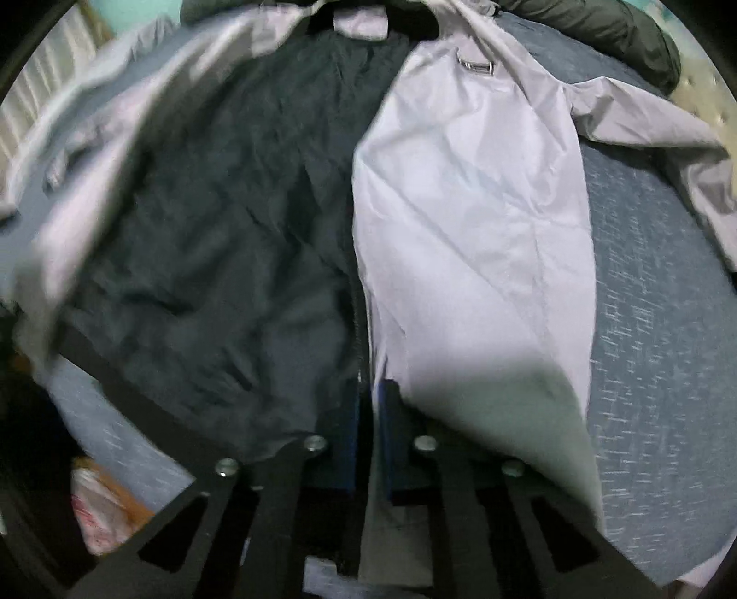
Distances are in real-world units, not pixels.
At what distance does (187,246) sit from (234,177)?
67mm

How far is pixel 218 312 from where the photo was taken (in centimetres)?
15.6

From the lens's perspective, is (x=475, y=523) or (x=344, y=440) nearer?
(x=475, y=523)

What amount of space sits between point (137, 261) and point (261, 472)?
0.668 feet

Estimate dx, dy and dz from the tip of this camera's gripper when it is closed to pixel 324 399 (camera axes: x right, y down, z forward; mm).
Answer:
(-23, 5, 5)

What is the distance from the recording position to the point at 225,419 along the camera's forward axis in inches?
5.49

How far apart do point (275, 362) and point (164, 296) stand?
0.102m

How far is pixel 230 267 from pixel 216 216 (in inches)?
1.87

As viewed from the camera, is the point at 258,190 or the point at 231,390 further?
the point at 258,190

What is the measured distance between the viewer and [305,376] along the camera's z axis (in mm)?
141

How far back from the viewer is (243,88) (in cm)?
23.5

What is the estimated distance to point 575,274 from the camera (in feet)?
0.485

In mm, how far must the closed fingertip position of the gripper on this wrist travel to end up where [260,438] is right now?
66

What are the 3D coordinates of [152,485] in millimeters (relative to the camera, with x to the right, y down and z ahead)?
(-148, 116, 126)

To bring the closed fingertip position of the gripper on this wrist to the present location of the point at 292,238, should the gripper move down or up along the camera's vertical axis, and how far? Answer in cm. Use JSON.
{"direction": "up", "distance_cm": 8.4}

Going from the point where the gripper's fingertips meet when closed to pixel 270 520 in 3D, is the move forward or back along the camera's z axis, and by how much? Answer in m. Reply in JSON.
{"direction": "back", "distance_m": 0.081}

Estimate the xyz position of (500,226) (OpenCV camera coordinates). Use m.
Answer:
(0.079, -0.054, 0.153)

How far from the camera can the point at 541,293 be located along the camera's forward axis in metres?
0.144

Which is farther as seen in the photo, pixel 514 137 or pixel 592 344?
pixel 514 137

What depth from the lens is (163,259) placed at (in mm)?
166

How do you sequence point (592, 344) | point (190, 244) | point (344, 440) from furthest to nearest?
point (190, 244) > point (592, 344) > point (344, 440)

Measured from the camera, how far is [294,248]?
16.3cm

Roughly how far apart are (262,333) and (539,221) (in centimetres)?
18.4

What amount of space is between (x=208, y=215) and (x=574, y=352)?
0.260 meters

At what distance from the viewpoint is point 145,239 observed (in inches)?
6.87

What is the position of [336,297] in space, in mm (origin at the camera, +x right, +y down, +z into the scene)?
(-17, -10, 151)

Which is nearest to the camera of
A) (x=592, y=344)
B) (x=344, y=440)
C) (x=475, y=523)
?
(x=475, y=523)
